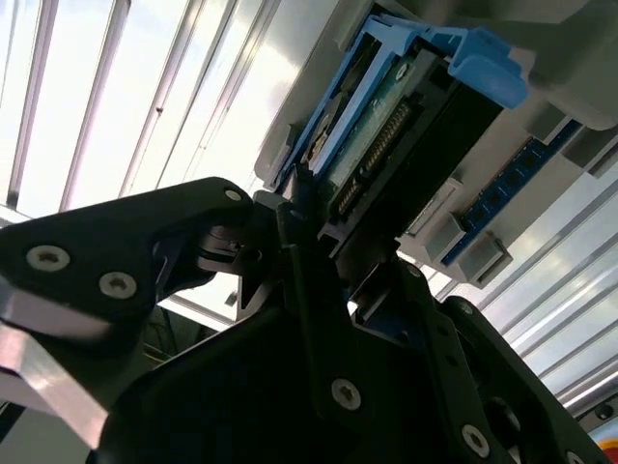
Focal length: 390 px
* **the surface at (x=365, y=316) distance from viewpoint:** 5 inches.
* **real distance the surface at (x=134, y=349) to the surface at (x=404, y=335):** 3 inches.
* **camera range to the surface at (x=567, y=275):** 13 inches.
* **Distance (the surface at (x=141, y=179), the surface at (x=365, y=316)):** 10 inches.
